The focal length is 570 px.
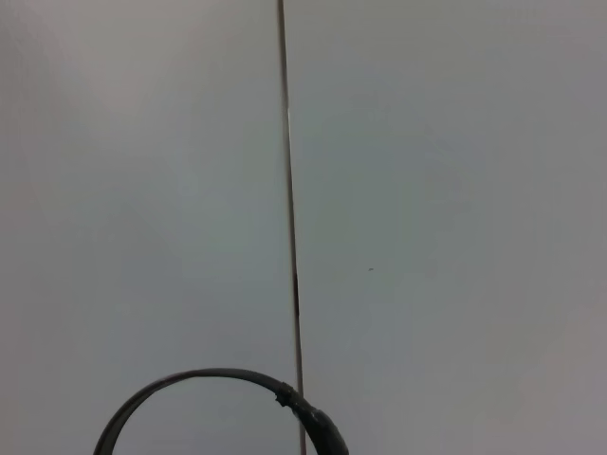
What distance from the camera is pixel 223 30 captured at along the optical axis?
24.13 inches

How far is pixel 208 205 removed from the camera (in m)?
0.596

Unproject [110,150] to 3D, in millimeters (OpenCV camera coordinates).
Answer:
(-214, -85, 621)

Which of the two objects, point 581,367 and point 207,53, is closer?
point 581,367

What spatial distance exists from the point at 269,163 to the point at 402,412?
0.904ft

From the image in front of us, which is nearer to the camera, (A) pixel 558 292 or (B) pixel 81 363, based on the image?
(A) pixel 558 292

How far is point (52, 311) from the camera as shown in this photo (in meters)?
0.616

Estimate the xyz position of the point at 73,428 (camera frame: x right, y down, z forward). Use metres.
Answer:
(-0.244, 0.207, 0.600)

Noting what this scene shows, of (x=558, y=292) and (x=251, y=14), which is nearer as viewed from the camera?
(x=558, y=292)

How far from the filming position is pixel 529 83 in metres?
0.552

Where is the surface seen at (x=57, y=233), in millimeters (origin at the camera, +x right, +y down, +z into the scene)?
(-271, 5, 622)

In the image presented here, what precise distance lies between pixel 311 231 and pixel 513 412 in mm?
250

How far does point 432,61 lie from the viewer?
57.1cm

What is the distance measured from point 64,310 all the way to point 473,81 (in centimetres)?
47.9

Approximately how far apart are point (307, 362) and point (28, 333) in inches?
11.96

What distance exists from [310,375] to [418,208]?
0.194 m

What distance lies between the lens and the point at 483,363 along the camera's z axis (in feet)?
1.744

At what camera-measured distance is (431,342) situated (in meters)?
0.541

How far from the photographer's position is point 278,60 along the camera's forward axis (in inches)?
23.57

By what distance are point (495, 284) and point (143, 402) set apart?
1.200 feet

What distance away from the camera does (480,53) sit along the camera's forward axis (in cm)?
56.4
